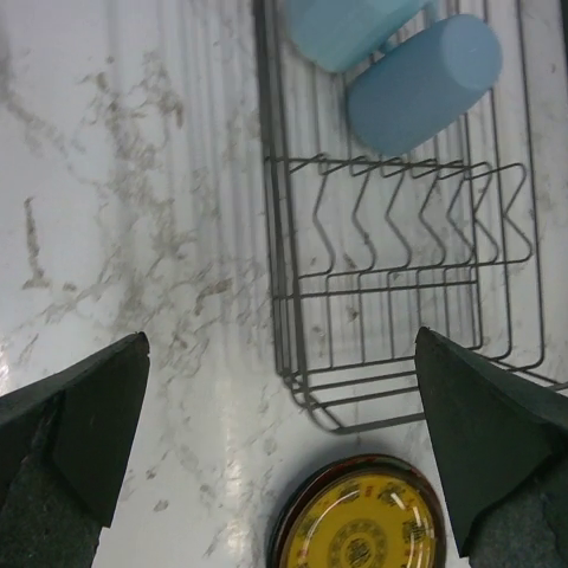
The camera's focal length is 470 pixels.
The yellow plate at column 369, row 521 closer than 710 mm to the fingertips?
(1) Yes (2) No
Answer: (1)
The gripper needs to line up with the pale blue cup at column 438, row 73; what side-to-side move does that take?
(1) right by 102 mm (2) left by 102 mm
Answer: (1)
how far forward must the claw go to be level with the pale blue cup at column 438, row 73
(1) 548 mm (2) 219 mm (3) 346 mm
Answer: (2)
